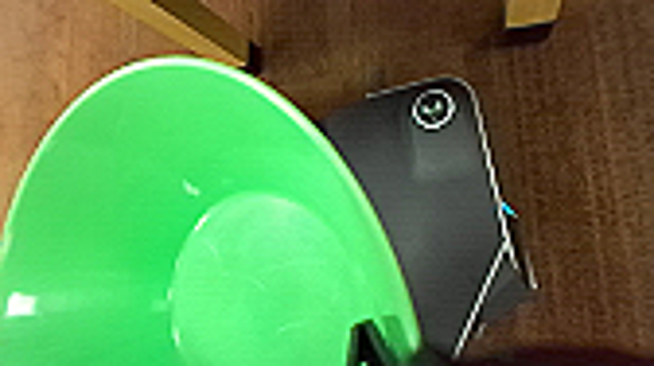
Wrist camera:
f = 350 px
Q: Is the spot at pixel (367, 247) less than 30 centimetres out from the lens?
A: Yes
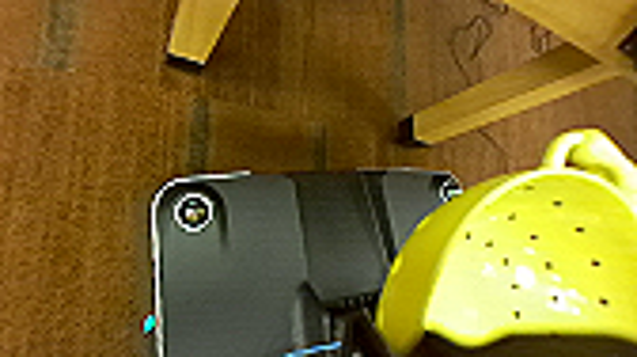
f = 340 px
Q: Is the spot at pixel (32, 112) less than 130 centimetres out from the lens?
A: Yes
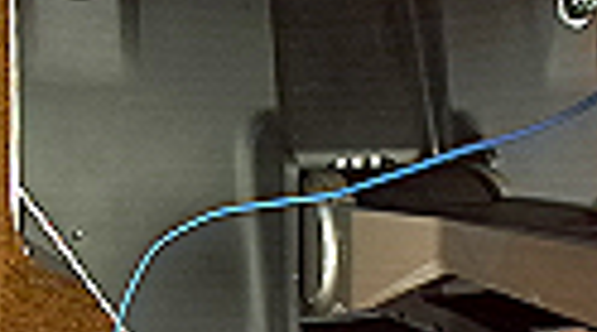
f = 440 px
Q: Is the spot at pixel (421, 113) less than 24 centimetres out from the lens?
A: No
